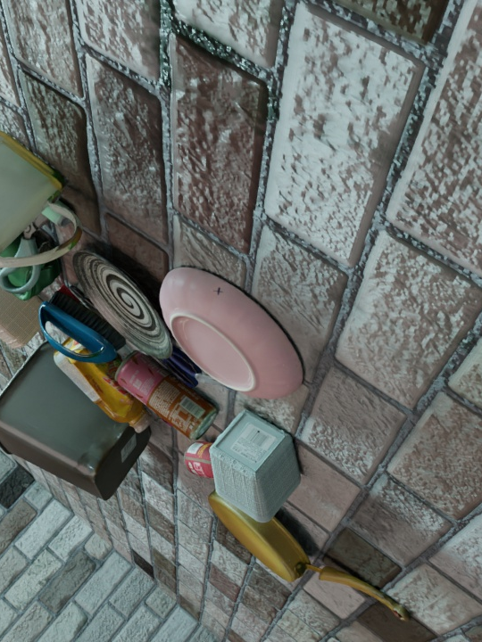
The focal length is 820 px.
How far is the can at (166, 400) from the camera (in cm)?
115.5
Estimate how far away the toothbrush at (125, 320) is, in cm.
114.4
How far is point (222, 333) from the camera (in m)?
0.890
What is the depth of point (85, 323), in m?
1.128
